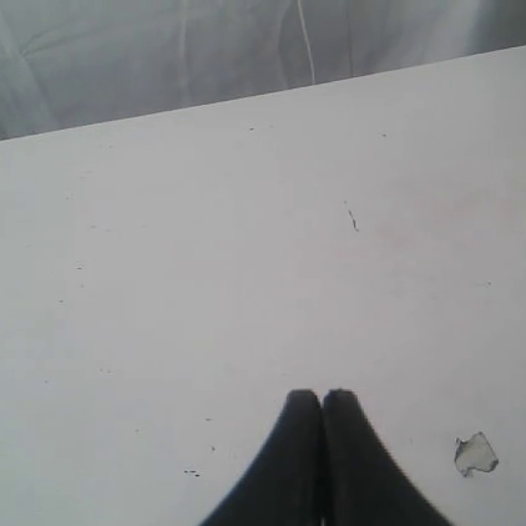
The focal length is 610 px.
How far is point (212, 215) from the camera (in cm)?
48.9
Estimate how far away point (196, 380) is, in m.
0.352
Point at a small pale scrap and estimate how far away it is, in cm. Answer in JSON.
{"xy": [473, 454], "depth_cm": 29.6}
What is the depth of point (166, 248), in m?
0.459
